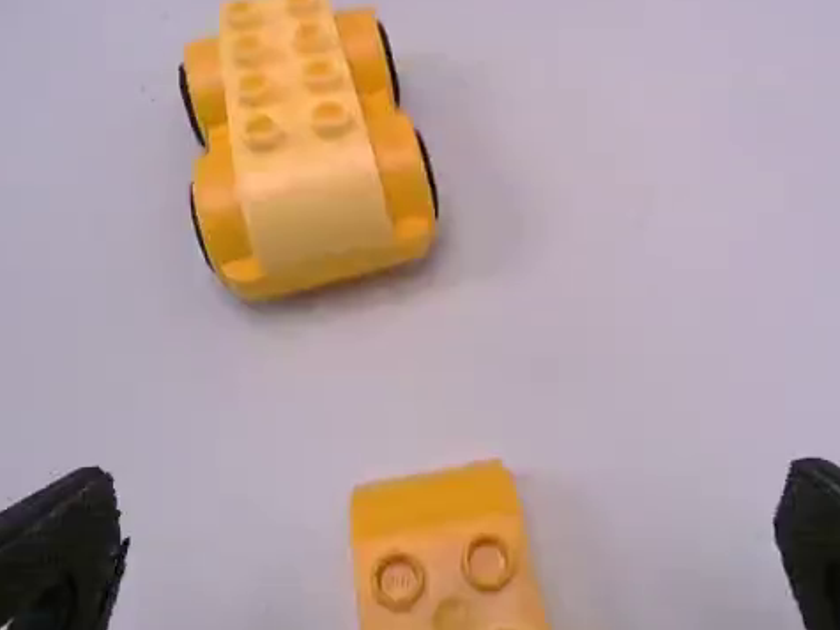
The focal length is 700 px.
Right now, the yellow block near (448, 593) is 38 mm from the gripper tips.
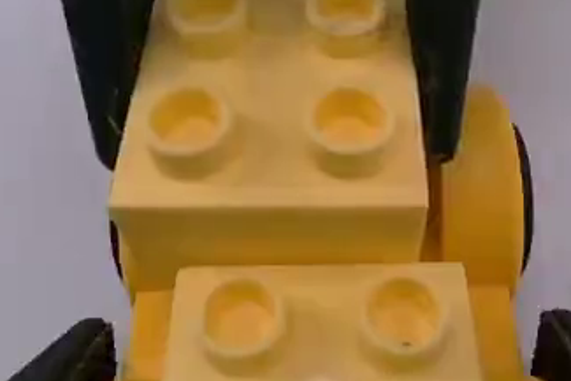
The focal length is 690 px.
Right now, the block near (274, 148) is 37 mm from the gripper tips.
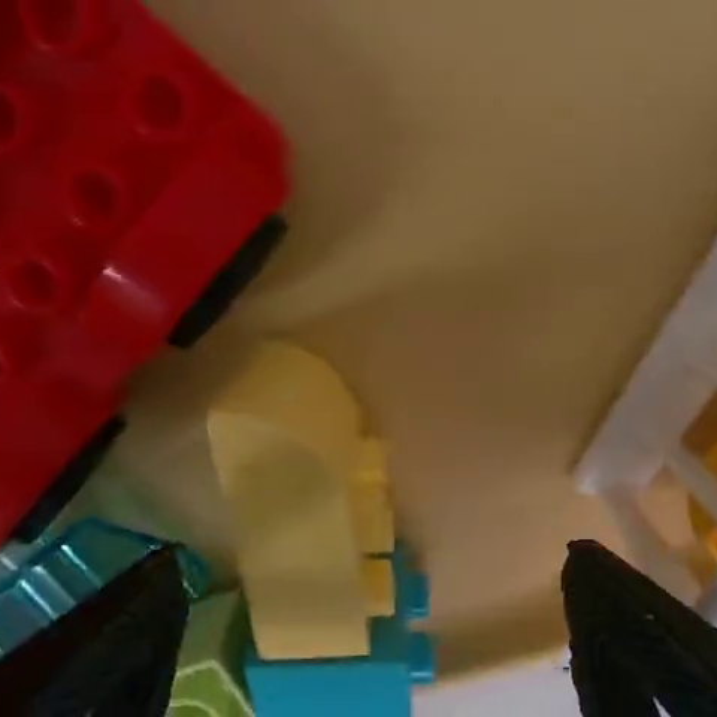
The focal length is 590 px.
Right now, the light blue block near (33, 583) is 68 mm from the gripper tips.
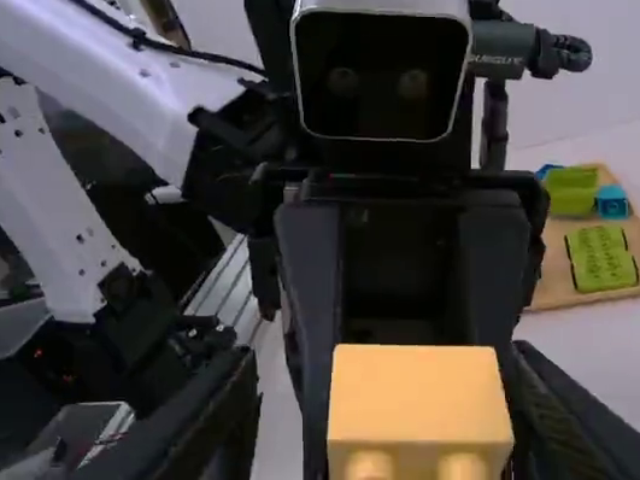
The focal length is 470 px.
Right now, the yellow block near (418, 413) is 18 mm from the gripper tips.
